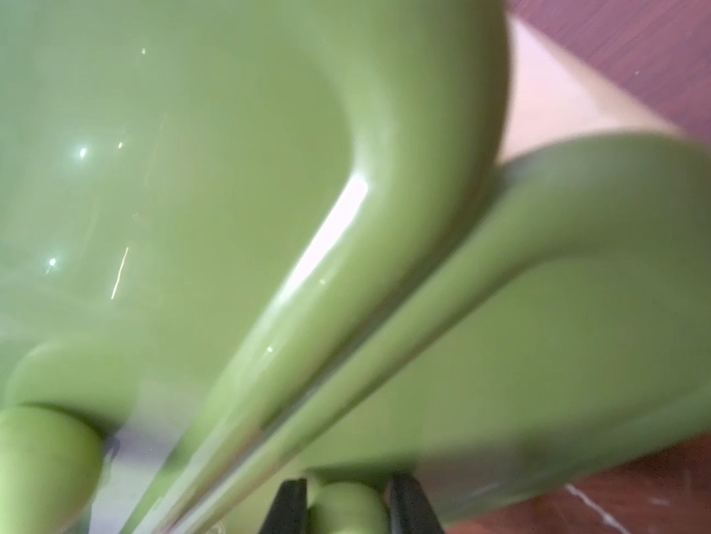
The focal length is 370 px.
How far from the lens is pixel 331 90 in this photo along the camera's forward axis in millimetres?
40

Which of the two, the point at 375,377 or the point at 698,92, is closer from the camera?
the point at 375,377

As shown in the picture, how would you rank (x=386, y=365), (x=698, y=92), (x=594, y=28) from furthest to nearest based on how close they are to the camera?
(x=594, y=28) > (x=698, y=92) > (x=386, y=365)

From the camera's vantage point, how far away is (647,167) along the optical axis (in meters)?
0.05

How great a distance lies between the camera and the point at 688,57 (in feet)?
0.39

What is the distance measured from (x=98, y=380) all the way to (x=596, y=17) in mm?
206

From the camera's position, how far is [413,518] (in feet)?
0.24

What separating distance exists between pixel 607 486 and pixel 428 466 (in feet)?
0.13

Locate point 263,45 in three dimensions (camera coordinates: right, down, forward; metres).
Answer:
(-0.009, -0.021, 0.038)

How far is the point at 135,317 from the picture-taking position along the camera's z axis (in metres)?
0.05

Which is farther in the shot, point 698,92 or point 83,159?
point 698,92

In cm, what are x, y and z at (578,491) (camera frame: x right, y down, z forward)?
(5.3, 5.0, 9.1)

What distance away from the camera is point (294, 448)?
0.08 meters

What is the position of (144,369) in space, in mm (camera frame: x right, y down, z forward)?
(-37, 17, 61)

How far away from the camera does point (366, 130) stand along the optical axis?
41 mm

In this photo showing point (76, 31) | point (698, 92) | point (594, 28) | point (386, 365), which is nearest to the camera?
point (76, 31)

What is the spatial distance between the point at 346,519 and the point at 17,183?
0.08 m

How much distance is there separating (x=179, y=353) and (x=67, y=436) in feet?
0.09

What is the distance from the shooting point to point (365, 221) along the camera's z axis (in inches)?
1.76

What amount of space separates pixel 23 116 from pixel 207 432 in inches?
2.29

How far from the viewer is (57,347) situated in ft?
0.19

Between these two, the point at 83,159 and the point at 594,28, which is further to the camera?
the point at 594,28
